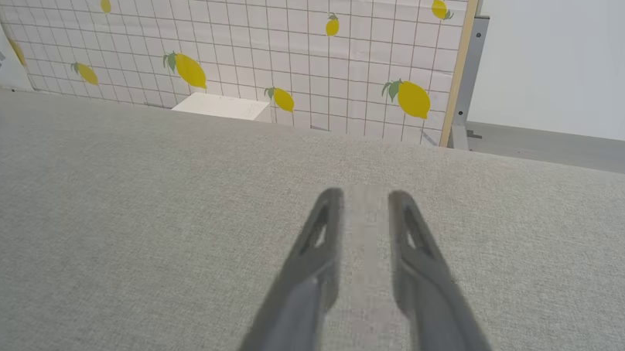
1. From the camera's viewpoint, is the spot at 575,96 closer in than the spot at 301,209?
Nope
2. how far past the spot at 486,168 is the spot at 497,109, depth-wise
In cm, please. Digits only.
61.0
3. I want the one farther from the camera, the spot at 64,231 or the spot at 512,111.
spot at 512,111
4. The spot at 128,20 — depth in cm? Digits only.
99.6
5. Straight-line distance, the spot at 497,109 to the spot at 512,111 in cm? Digits only.
4.0
6. need distance the spot at 301,209 to the spot at 486,168
In cm, please. Digits only.
20.9
7. how far away is the spot at 128,20 from the spot at 64,231
In cm, please. Digits only.
85.4
